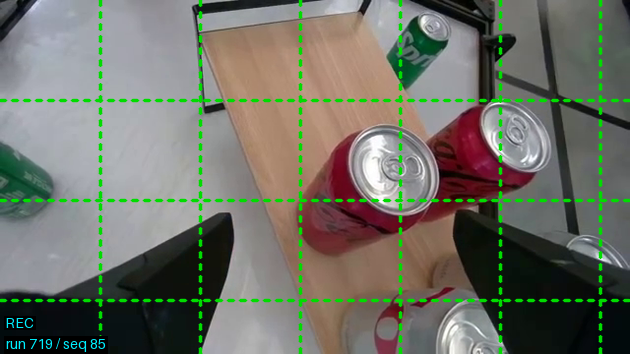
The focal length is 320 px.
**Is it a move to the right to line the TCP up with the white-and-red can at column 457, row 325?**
Yes.

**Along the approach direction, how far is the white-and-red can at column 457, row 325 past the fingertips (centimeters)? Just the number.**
2.9

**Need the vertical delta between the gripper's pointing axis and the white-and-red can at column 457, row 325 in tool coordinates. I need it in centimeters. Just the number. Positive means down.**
7.3

